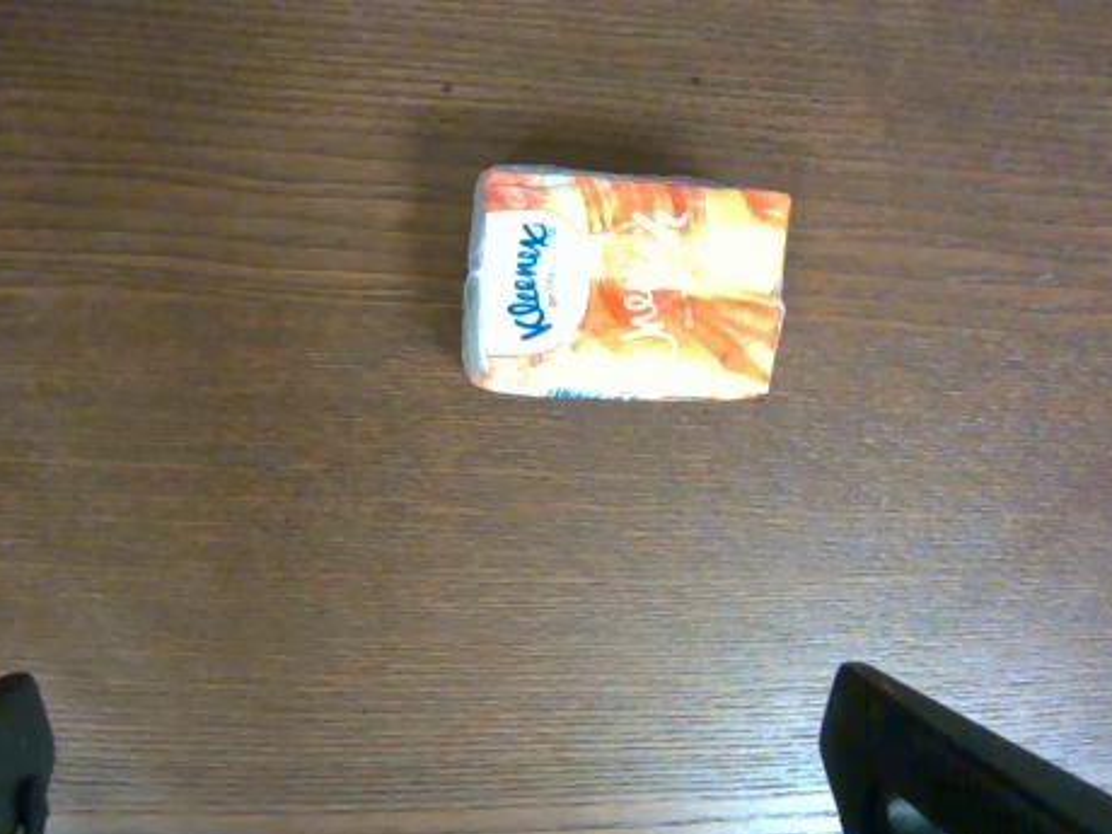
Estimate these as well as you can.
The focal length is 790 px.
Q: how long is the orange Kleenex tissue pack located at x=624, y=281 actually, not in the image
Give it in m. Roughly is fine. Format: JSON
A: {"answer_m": 0.08}
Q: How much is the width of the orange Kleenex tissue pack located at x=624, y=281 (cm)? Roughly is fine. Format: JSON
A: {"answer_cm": 5}
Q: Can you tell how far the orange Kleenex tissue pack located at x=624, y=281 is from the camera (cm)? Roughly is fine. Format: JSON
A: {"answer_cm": 19}
